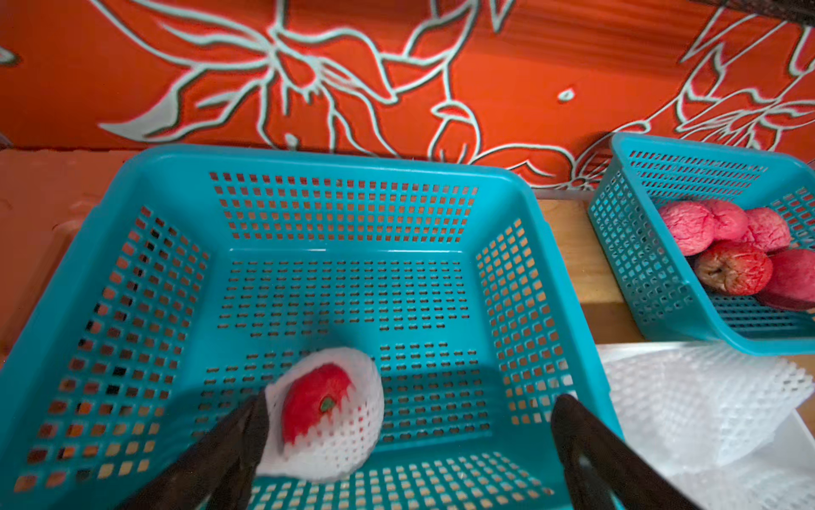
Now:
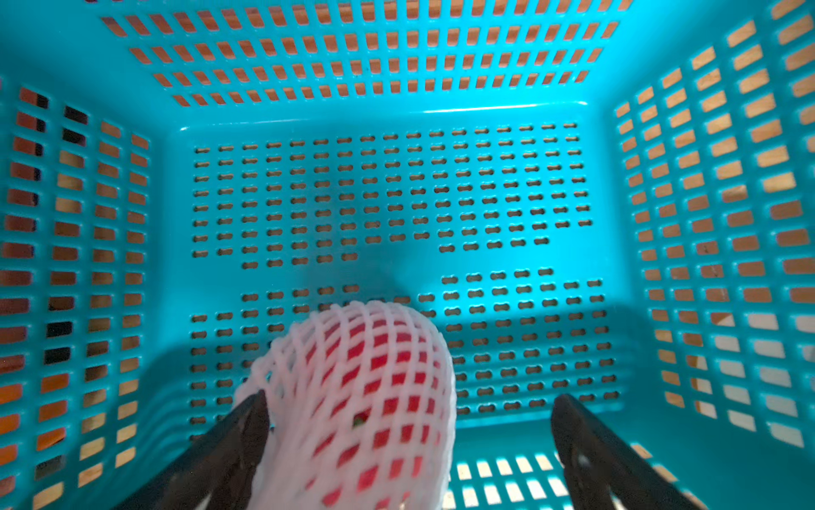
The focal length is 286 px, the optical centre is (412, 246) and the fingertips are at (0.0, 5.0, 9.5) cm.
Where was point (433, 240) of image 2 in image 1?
[376, 323]
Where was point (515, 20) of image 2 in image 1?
[421, 204]
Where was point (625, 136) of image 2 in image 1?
[481, 270]
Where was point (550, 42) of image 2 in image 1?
[439, 216]
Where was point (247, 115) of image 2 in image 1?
[271, 245]
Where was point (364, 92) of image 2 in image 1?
[342, 238]
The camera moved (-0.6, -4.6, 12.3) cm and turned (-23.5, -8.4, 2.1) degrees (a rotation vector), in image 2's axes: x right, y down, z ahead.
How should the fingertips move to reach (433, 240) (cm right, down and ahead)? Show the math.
Match in image 1: (376, 323)
Lens distortion: small, but non-square pixels can throw off triangulation
Depth by eye ≈ 17.9 cm
Right of the camera = (x - centre x) * depth / focal length = (433 - 412) * 17.9 / 286 = 1.3 cm
Down from the camera = (y - centre y) * depth / focal length = (240 - 246) * 17.9 / 286 = -0.4 cm
Offset = (right, down, depth) - fingertips = (1.3, -0.4, 17.9) - (0.0, 5.0, 9.5) = (1.3, -5.4, 8.4) cm
Is that point where the fingertips would close? no
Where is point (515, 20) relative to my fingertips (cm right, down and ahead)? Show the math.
Match in image 1: (421, 204)
Lens distortion: small, but non-square pixels can throw off triangulation
Depth by eye ≈ 14.1 cm
Right of the camera ≈ 5.1 cm
Down from the camera ≈ -10.4 cm
Offset = (right, down, depth) - fingertips = (5.1, -10.4, 14.1) - (0.0, 5.0, 9.5) = (5.1, -15.4, 4.6) cm
Is that point where the fingertips would close? no
